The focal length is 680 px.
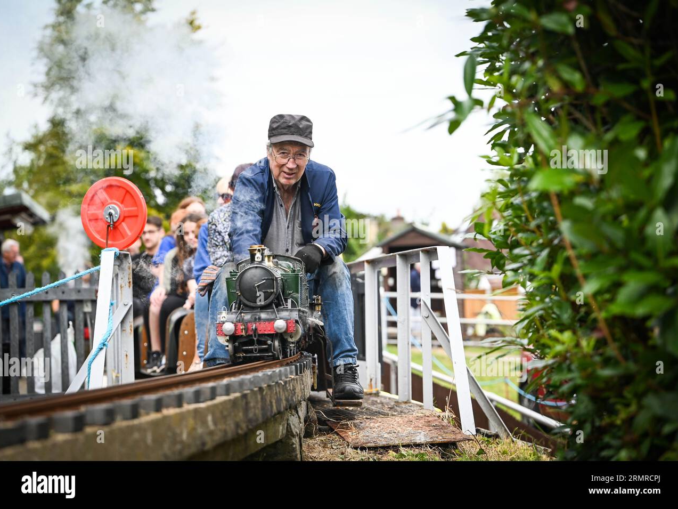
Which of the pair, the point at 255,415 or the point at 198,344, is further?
the point at 198,344

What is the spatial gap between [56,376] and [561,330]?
678 cm

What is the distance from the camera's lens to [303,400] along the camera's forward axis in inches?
156

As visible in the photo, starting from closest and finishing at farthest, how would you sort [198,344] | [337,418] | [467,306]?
[337,418]
[198,344]
[467,306]

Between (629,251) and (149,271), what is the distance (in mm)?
7985

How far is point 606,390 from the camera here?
2.28 metres

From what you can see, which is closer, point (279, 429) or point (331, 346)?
point (279, 429)

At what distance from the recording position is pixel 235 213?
16.3 ft

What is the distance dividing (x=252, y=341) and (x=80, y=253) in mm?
22548

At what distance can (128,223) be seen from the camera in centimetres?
563

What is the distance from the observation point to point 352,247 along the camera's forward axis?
44.9 metres

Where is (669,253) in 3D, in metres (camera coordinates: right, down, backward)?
(0.93, 0.00, -1.91)

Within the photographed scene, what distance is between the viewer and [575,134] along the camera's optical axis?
2049 millimetres

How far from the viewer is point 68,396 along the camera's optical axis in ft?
8.53

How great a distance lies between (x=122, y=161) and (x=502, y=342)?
1745 centimetres

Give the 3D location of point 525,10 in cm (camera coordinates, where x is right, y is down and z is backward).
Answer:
(58, -76, -212)

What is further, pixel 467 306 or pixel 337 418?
pixel 467 306

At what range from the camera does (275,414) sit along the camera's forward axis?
310cm

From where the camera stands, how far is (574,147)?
2.03 meters

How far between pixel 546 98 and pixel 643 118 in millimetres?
447

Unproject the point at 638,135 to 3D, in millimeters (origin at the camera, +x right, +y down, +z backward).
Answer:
(1041, -413, -2362)

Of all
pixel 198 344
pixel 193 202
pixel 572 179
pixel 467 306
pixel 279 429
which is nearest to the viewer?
pixel 572 179

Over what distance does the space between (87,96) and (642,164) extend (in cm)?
1869
